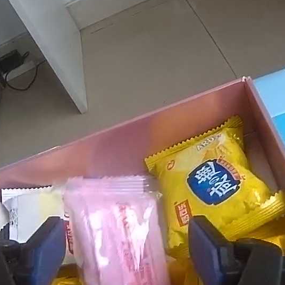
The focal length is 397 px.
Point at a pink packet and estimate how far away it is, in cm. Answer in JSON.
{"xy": [124, 250], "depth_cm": 17.2}
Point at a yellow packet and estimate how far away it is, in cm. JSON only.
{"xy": [214, 187], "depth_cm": 19.1}
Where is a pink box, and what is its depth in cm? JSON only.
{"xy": [276, 151], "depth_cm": 18.6}
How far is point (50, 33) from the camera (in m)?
0.843
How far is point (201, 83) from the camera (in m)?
0.810
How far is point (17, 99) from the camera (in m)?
1.044
